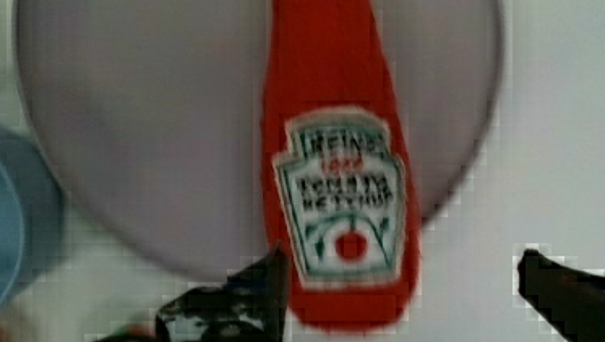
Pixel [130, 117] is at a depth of 26.5 cm.
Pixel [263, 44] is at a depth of 26.5 cm.
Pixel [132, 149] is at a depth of 26.4 cm.
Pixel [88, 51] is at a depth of 26.5 cm.
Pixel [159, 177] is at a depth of 26.4 cm.
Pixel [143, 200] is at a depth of 26.4 cm.
